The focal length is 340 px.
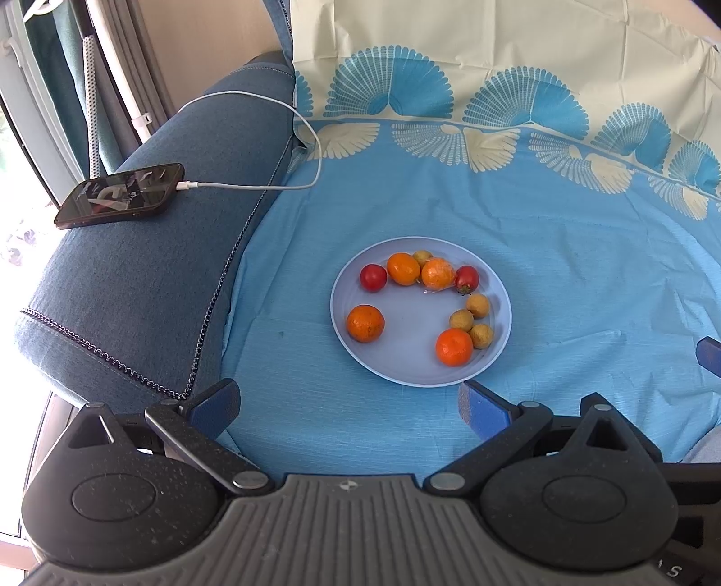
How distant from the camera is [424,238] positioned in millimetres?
410

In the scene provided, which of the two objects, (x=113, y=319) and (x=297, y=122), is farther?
(x=297, y=122)

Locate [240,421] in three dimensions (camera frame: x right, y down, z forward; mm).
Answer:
(-113, 121, 312)

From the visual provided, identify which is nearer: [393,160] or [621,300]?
[621,300]

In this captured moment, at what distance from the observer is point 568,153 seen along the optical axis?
0.544 m

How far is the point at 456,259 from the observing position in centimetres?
39.7

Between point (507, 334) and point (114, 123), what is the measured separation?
943 millimetres

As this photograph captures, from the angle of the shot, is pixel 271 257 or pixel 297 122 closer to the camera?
pixel 271 257

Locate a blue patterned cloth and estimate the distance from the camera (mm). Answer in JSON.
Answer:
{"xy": [563, 293], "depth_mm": 373}

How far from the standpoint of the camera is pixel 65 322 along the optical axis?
20.5cm

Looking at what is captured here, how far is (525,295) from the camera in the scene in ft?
1.241

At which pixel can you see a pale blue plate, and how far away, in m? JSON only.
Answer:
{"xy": [361, 361], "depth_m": 0.315}

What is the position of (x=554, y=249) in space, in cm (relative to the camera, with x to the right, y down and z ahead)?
(29.1, -7.5, 41.4)

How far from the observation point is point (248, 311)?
0.394m

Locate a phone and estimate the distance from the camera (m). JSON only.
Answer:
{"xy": [122, 195], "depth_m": 0.278}

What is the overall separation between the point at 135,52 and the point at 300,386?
977 millimetres

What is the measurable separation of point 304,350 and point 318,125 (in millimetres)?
480

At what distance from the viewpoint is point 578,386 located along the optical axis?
0.969ft

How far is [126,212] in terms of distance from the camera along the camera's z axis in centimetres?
26.4

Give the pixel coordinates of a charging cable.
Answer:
[320,150]

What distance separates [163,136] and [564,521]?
524 millimetres
